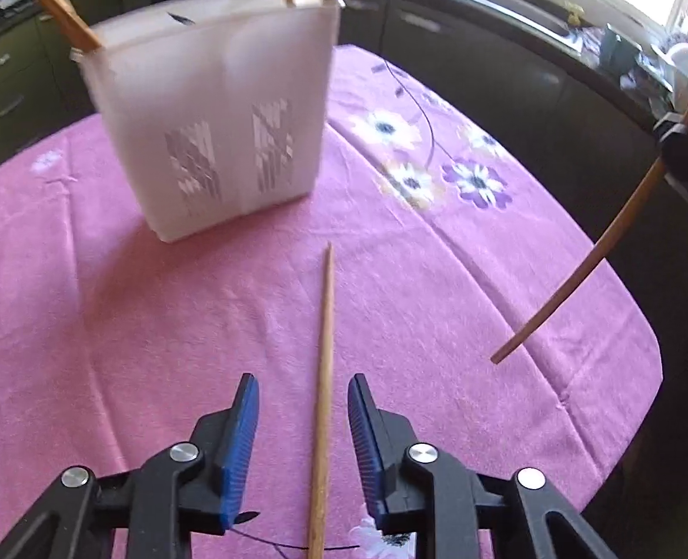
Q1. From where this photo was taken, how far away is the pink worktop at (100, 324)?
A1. ~0.205 m

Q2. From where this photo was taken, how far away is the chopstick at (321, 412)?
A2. ~0.197 m

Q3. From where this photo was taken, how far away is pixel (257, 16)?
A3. ~0.141 m

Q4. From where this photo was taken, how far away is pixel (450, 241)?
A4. ~0.280 m

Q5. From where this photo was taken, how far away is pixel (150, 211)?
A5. ~0.210 m

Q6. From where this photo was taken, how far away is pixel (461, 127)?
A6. ~0.378 m

